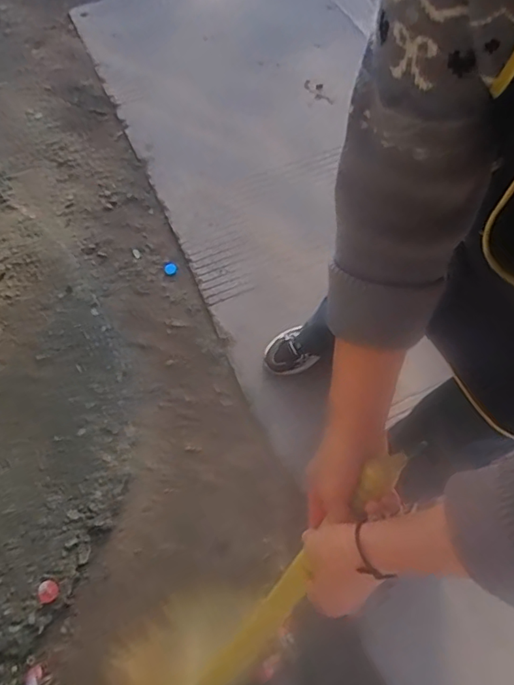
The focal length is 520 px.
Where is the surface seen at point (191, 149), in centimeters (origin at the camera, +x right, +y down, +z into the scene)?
(-21.2, -61.9, 161.3)

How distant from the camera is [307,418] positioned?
1.254 metres

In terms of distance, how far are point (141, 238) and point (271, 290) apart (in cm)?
42.2

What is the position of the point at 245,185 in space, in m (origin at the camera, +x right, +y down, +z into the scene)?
(-0.035, -0.482, 1.558)

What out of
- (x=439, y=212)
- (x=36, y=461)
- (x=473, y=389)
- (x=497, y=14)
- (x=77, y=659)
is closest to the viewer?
(x=497, y=14)

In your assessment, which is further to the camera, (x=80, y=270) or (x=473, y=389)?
(x=80, y=270)

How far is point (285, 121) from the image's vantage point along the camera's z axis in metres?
1.669

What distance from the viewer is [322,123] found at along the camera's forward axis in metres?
1.653

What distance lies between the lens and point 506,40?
0.270 meters

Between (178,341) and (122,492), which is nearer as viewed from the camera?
(122,492)

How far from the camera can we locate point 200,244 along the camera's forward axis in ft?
4.824

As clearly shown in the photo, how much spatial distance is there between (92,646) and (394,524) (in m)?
0.845

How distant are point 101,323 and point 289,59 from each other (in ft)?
4.035

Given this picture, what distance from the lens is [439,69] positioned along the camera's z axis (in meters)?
0.303

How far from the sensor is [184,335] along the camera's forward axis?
1.344 meters

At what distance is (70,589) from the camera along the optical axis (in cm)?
108.3

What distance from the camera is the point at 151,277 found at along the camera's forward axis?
1.423 meters

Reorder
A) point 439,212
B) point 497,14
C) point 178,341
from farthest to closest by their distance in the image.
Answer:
point 178,341 → point 439,212 → point 497,14

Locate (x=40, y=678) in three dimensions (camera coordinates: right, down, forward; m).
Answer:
(-0.413, 0.635, 1.018)

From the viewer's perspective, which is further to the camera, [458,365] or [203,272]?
[203,272]

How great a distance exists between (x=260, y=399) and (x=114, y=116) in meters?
1.114

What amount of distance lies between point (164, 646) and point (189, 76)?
5.504ft

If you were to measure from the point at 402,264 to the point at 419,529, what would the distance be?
225 millimetres
